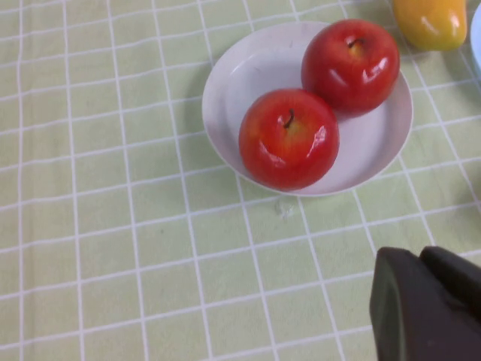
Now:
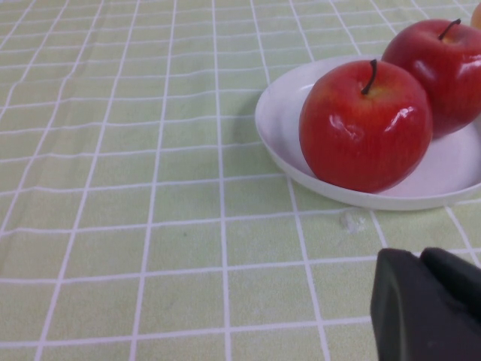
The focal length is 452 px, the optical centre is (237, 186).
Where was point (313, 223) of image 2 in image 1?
[255, 212]
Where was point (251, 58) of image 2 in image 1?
[190, 16]
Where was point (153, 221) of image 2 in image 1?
[135, 221]
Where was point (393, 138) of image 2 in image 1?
[307, 164]
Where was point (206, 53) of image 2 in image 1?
[145, 12]
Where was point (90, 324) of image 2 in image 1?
[110, 313]
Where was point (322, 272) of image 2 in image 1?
[263, 254]
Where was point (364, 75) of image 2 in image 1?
[285, 110]
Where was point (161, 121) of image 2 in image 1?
[120, 111]
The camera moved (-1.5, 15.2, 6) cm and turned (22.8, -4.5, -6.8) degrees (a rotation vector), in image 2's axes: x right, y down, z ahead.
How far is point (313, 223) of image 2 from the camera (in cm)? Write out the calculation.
Match in image 1: (255, 212)
Lens distortion: small
With the camera's turn undone = (255, 212) rotated by (-22.8, 4.5, 6.8) degrees = (280, 412)
Parallax in y = 412 - 223 = 189 px
Pixels from centre = 412 - 186 = 226 px
Depth = (focal length × move down - pixels from centre × move ahead) / parallax = (452 × 15.2 - 226 × 6) / 189 = (6870.4 - 1356) / 189 = 5514.4 / 189 = 29.2 cm
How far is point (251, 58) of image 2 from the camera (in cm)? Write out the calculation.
Match in image 1: (190, 16)
Lens distortion: small
With the camera's turn undone = (190, 16) rotated by (-22.8, 4.5, 6.8) degrees = (237, 201)
Parallax in y = 201 - 58 = 143 px
Pixels from centre = 201 - 186 = 15 px
Depth = (focal length × move down - pixels from centre × move ahead) / parallax = (452 × 15.2 - 15 × 6) / 143 = (6870.4 - 90) / 143 = 6780.4 / 143 = 47.4 cm
